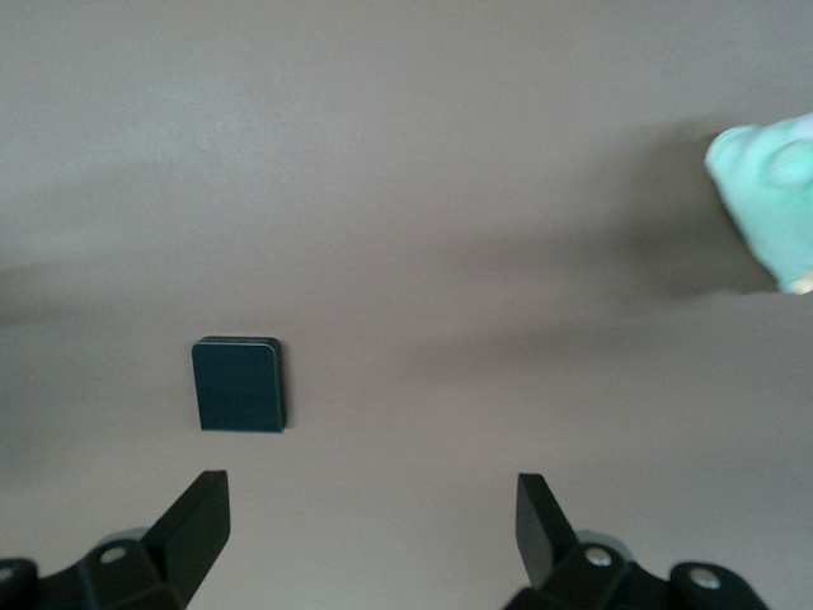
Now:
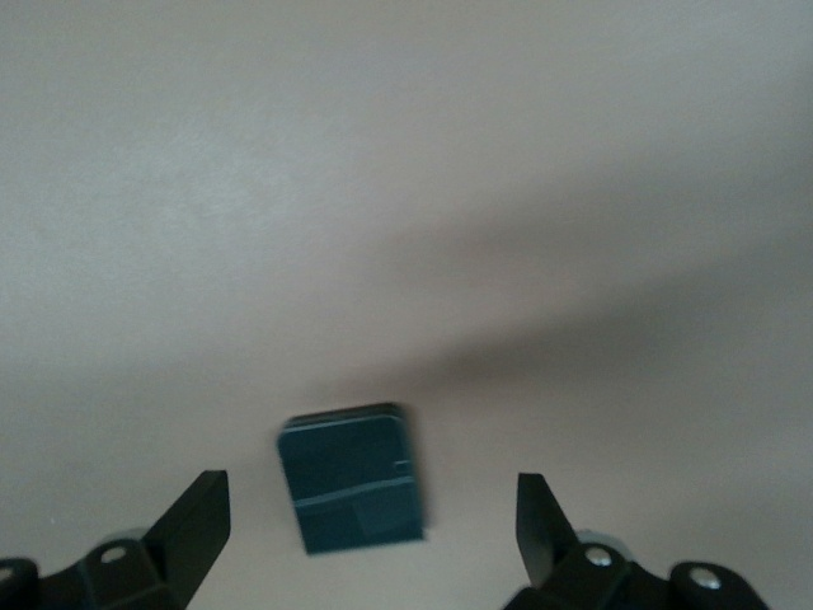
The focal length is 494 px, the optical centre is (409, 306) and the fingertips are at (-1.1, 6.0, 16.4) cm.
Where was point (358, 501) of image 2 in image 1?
[241, 400]
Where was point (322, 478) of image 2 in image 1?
[219, 380]
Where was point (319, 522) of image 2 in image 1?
[213, 410]
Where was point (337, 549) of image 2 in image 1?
[221, 429]
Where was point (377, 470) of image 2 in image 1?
[257, 383]
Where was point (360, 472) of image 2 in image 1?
[246, 381]
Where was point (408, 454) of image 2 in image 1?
[278, 376]
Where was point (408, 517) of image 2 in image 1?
[273, 417]
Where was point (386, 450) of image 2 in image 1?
[265, 370]
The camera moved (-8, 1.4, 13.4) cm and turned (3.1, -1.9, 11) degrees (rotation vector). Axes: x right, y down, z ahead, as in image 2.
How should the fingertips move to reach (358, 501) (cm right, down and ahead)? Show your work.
In image 1: (241, 400)
Lens distortion: small
Without the rotation = (241, 400) rotated by (-3.1, 1.9, -11) degrees = (280, 456)
Disparity in x = 280 - 358 = -78 px
Pixels from centre = 280 - 409 = -129 px
Depth = (focal length * move right - pixels from centre * move ahead) / disparity = (494 * (-8) - (-129) * 13.4) / (-78) = (-3952 - (-1728.6)) / (-78) = -2223.4 / (-78) = 28.5 cm
Right of the camera = (x - centre x) * depth / focal length = (358 - 409) * 28.5 / 494 = -2.9 cm
Down from the camera = (y - centre y) * depth / focal length = (501 - 306) * 28.5 / 494 = 11.2 cm
From the fingertips = (right, down, depth) - fingertips = (-2.9, 11.2, 28.5) - (-1.1, 6.0, 16.4) = (-1.8, 5.2, 12.1) cm
Is that point where the fingertips would close? no
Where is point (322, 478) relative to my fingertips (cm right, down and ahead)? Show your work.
In image 1: (219, 380)
Lens distortion: small
Without the rotation = (219, 380) rotated by (-3.1, 1.9, -11) degrees = (255, 440)
Disparity in x = 255 - 322 = -67 px
Pixels from centre = 255 - 409 = -154 px
Depth = (focal length * move right - pixels from centre * move ahead) / disparity = (494 * (-8) - (-154) * 13.4) / (-67) = (-3952 - (-2063.6)) / (-67) = -1888.4 / (-67) = 28.2 cm
Right of the camera = (x - centre x) * depth / focal length = (322 - 409) * 28.2 / 494 = -5.0 cm
Down from the camera = (y - centre y) * depth / focal length = (478 - 306) * 28.2 / 494 = 9.8 cm
From the fingertips = (right, down, depth) - fingertips = (-5.0, 9.8, 28.2) - (-1.1, 6.0, 16.4) = (-3.9, 3.8, 11.8) cm
Is that point where the fingertips would close? no
